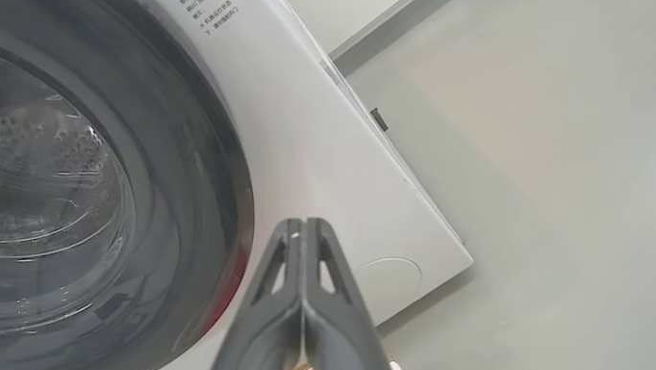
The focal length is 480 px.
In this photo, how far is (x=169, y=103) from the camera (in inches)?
14.32

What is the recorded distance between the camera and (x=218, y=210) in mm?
420

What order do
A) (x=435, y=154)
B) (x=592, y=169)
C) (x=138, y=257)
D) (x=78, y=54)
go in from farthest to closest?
(x=435, y=154), (x=592, y=169), (x=138, y=257), (x=78, y=54)

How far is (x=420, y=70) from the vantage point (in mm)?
995

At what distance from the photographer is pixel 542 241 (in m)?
0.587

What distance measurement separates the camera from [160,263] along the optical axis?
0.439m

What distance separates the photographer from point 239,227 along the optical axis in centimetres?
43.8

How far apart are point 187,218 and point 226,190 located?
4.6cm

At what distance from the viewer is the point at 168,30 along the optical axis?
34.0 cm

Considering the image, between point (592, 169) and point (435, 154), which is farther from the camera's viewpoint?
point (435, 154)

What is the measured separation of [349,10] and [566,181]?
0.585m

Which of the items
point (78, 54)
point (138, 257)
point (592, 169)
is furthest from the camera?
point (592, 169)

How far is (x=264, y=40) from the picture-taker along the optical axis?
0.378 metres

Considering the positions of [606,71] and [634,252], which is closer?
[634,252]

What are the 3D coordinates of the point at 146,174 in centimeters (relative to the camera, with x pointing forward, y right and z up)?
(40.1, -15.4, 0.9)

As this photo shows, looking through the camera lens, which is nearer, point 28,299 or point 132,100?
point 132,100

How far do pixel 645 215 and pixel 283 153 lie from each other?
41.7 cm

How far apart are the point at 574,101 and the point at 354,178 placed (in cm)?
42.2

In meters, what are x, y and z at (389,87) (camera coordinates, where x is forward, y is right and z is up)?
(1.032, 0.130, 0.207)

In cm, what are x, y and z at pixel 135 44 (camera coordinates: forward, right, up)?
(33.7, -13.5, 9.8)

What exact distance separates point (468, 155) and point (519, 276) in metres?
0.243

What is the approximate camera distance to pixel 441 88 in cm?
91.3

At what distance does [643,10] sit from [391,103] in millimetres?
443
